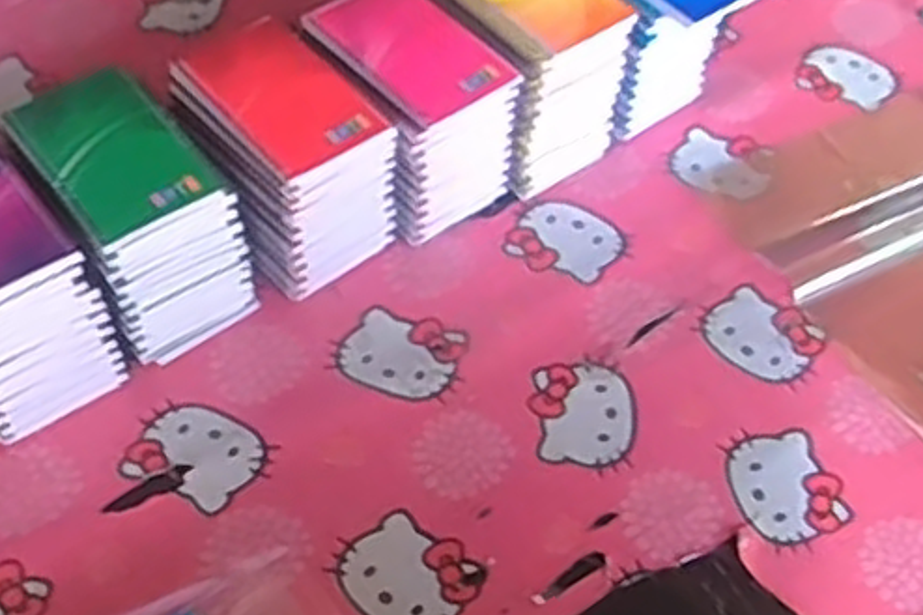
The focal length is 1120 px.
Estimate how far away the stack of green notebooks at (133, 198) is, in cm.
73.1
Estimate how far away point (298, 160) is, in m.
0.719
